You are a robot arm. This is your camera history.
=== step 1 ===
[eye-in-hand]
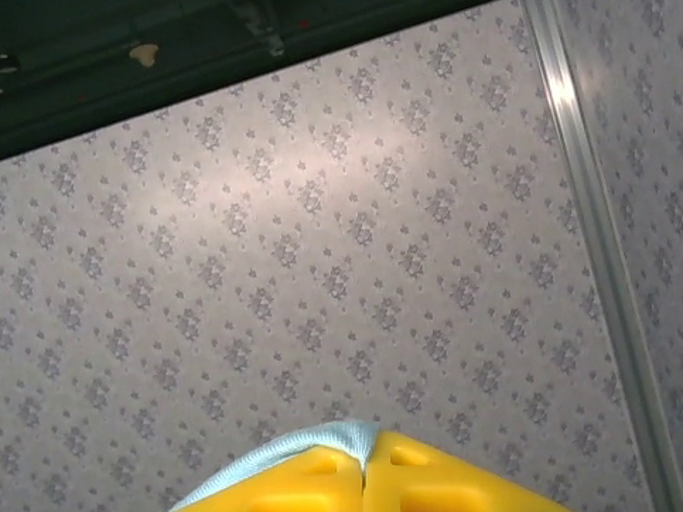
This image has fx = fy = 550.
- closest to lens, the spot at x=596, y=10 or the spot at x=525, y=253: spot at x=596, y=10
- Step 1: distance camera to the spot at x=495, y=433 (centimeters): 79.4
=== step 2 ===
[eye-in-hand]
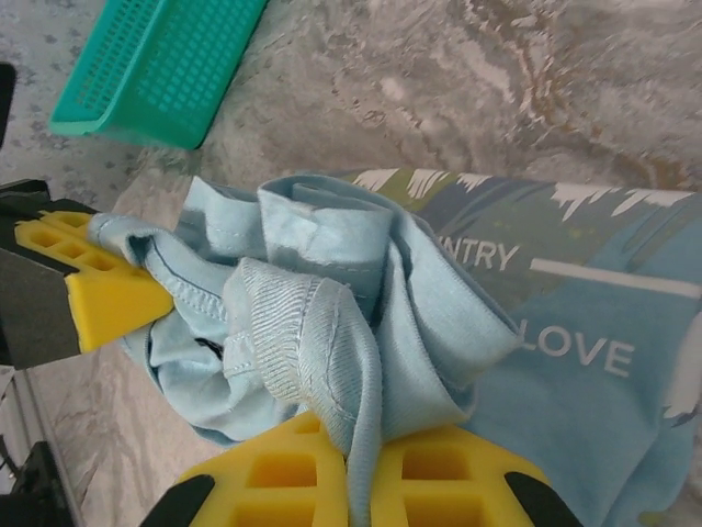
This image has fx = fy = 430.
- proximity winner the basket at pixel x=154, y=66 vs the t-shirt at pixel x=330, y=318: t-shirt
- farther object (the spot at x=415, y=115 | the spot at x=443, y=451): spot at x=415, y=115
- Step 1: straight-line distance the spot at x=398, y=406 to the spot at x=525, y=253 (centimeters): 28.2
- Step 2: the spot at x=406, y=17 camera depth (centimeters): 33.6
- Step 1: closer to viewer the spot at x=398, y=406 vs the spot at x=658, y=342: spot at x=658, y=342
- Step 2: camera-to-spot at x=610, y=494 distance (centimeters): 14.2
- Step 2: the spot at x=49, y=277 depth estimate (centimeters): 15.7
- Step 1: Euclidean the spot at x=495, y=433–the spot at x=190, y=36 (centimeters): 199.5
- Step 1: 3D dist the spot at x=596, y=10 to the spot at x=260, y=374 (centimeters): 59.7
